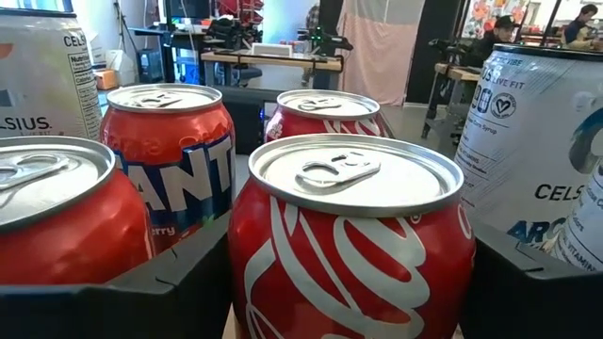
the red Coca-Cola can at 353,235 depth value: 64 millimetres
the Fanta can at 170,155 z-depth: 140 millimetres
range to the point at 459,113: 3003 millimetres
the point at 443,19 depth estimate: 4070 millimetres
